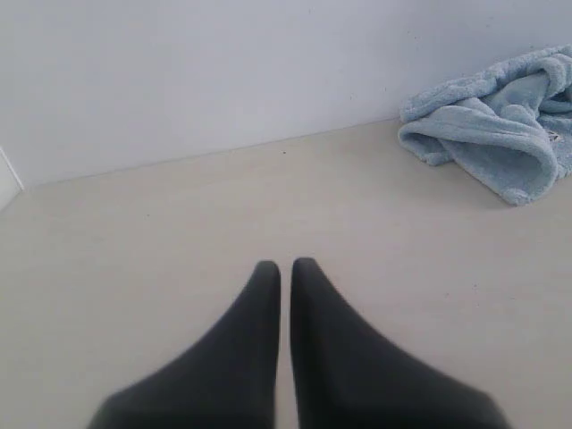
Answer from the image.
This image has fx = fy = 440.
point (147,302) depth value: 41.8 cm
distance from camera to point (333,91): 64.2 cm
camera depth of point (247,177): 59.8 cm
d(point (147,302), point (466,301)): 28.2 cm
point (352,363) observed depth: 6.7 cm
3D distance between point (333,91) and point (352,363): 60.4 cm
